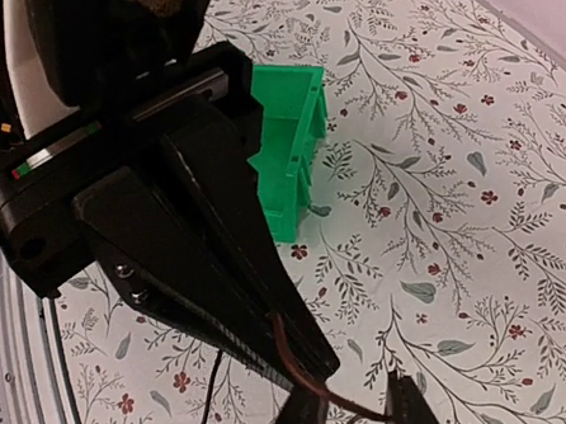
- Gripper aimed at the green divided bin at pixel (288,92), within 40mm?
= no
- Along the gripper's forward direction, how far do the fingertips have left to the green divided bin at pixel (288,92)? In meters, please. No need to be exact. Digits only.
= 0.40
